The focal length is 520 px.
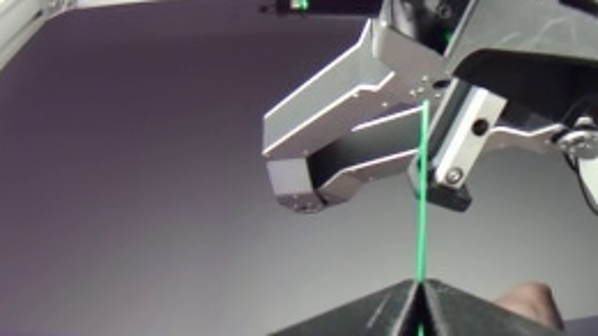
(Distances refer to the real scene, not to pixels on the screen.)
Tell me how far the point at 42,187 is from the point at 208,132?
66.4 centimetres

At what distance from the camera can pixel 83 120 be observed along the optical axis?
1993 mm

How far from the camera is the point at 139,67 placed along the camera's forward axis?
7.278ft

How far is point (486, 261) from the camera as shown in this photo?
1.400m

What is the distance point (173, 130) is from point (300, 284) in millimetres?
812

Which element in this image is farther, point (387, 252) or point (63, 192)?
point (63, 192)

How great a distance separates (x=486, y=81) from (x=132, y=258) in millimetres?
1526

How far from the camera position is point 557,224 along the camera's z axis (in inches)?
57.22

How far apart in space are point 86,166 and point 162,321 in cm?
71.7

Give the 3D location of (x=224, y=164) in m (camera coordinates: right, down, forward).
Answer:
(-0.256, -0.011, 1.773)

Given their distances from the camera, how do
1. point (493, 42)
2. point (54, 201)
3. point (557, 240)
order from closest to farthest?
point (493, 42) → point (557, 240) → point (54, 201)

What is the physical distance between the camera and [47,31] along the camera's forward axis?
255.3 cm

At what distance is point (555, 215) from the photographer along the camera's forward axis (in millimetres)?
1475

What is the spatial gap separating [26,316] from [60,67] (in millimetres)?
1278

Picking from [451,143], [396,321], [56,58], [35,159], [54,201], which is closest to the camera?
[396,321]

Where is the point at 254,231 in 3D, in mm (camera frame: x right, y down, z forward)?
(-139, 189, 1574)

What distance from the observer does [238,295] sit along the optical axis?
1.428m

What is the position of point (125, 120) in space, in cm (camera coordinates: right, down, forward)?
(-68.8, -17.6, 197.2)

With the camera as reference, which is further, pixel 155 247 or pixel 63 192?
pixel 63 192

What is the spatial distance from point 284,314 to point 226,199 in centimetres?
44.9

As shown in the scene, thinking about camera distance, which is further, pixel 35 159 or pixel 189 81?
pixel 189 81

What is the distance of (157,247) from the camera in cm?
155.8

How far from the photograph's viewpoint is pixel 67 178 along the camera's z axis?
1779mm
